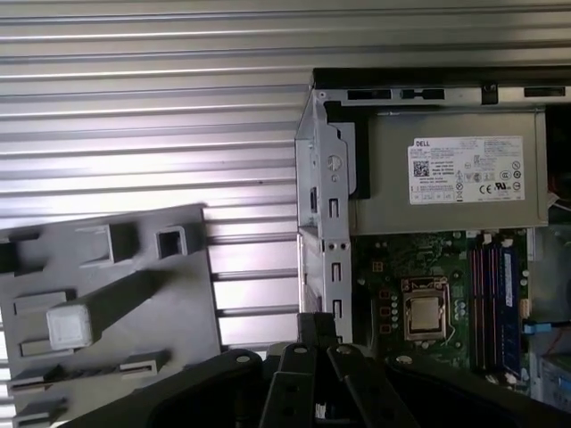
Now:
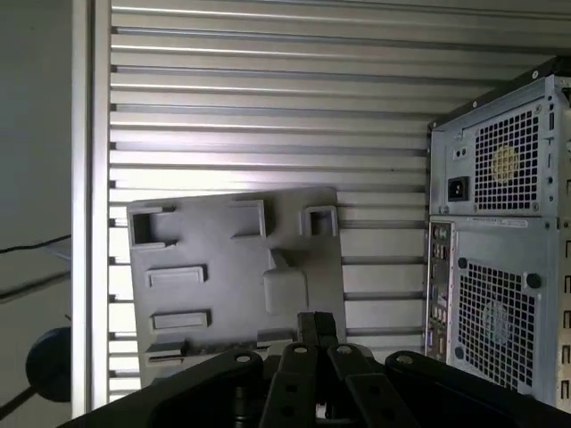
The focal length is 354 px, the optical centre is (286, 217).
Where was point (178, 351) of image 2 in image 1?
[42, 378]
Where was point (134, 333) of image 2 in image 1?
[6, 361]
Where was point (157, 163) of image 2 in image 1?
[20, 191]
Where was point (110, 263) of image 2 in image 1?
out of view
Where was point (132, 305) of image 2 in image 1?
[3, 333]
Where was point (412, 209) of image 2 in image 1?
[284, 221]
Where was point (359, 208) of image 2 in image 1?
[228, 223]
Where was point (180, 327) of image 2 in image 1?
[49, 353]
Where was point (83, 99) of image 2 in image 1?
out of view
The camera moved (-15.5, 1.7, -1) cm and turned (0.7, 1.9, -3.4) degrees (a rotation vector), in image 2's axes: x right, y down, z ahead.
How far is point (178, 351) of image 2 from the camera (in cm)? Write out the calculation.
In image 1: (42, 378)
Lens distortion: small
Without the rotation = (42, 378) rotated by (-0.7, -1.9, 3.4) degrees = (13, 372)
Shift in x = 13 - 178 = -165 px
Pixels from centre = 13 - 286 = -273 px
Depth = (focal length × move right - pixels from centre × move ahead) / shift = (354 × (-15.5) - (-273) × (-1)) / (-165) = (-5487 - 273) / (-165) = -5760 / (-165) = 34.9 cm
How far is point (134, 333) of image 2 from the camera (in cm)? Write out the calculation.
In image 1: (6, 361)
Lens distortion: small
Without the rotation = (6, 361) rotated by (-0.7, -1.9, 3.4) degrees = (-24, 352)
Shift in x = -24 - 134 = -158 px
Pixels from centre = -24 - 286 = -310 px
Depth = (focal length × move right - pixels from centre × move ahead) / shift = (354 × (-15.5) - (-310) × (-1)) / (-158) = (-5487 - 310) / (-158) = -5797 / (-158) = 36.7 cm
